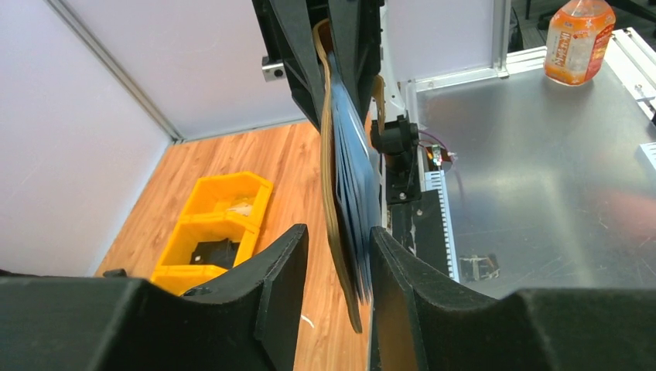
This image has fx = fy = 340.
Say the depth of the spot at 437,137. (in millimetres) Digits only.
750

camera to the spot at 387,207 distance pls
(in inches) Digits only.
26.4

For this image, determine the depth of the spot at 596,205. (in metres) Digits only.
0.545

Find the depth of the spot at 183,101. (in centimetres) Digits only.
104.0

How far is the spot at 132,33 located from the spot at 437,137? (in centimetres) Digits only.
83.3

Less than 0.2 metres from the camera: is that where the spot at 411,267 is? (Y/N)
Y

